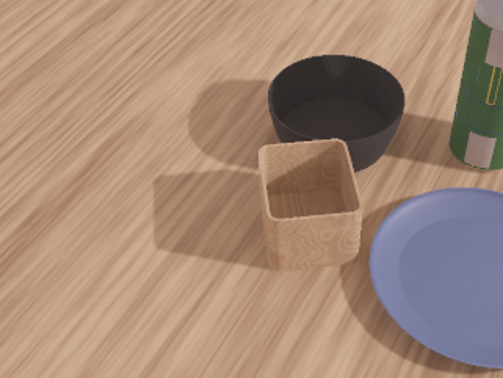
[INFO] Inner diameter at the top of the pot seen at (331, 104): 104 mm
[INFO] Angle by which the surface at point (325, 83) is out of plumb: 15°
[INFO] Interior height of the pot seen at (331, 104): 38 mm
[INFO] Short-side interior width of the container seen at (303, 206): 58 mm
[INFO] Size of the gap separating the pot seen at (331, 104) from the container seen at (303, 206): 6 mm
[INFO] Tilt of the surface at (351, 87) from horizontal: 75°
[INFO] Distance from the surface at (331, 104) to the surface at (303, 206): 115 mm
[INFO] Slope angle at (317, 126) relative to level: 0°
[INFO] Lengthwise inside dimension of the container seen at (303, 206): 67 mm
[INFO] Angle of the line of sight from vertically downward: 43°
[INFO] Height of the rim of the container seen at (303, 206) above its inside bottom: 50 mm
